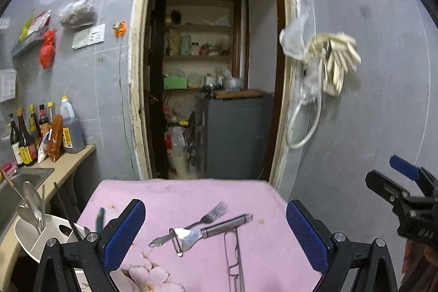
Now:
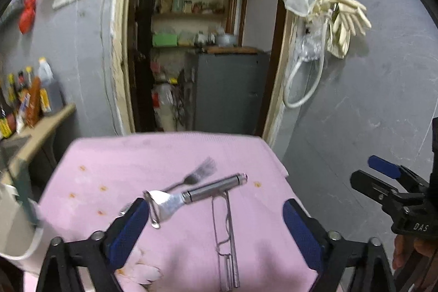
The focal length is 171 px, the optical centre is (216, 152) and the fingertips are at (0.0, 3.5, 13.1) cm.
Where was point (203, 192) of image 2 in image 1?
[217, 228]
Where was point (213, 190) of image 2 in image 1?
[225, 227]
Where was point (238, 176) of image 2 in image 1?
[245, 215]
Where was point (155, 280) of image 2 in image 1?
out of view
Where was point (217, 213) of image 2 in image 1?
[229, 245]
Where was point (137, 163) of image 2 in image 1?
[161, 205]
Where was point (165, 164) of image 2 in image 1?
[186, 206]
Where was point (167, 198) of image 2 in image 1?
[188, 233]
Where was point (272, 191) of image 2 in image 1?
[273, 226]
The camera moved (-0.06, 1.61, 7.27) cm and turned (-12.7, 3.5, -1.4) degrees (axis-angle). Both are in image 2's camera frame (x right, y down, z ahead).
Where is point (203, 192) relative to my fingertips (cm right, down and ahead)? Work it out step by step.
In image 1: (217, 228)
Lens distortion: small
With the camera's turn undone = (217, 228) rotated by (12.7, -3.5, 1.4) degrees = (206, 186)
Parallax in y = 186 - 192 = -6 px, too small to triangulate
Depth: about 25.1 cm
Right of the camera = (x - centre x) * depth / focal length = (203 - 216) * 25.1 / 171 = -1.9 cm
Down from the camera = (y - centre y) * depth / focal length = (192 - 152) * 25.1 / 171 = 5.9 cm
Offset = (right, down, depth) - fingertips = (-1.9, 5.9, 25.1) - (0.0, 3.5, 13.1) = (-1.9, 2.4, 12.0) cm
Between the fingers? no
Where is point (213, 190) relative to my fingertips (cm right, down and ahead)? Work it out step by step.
In image 1: (225, 227)
Lens distortion: small
With the camera's turn undone = (225, 227) rotated by (12.7, -3.5, 1.4) degrees = (213, 185)
Parallax in y = 185 - 190 = -5 px, too small to triangulate
Depth: about 25.9 cm
Right of the camera: about -0.3 cm
Down from the camera: about 5.9 cm
Offset = (right, down, depth) - fingertips = (-0.3, 5.9, 25.9) - (0.0, 3.5, 13.1) = (-0.3, 2.4, 12.8) cm
Between the fingers? no
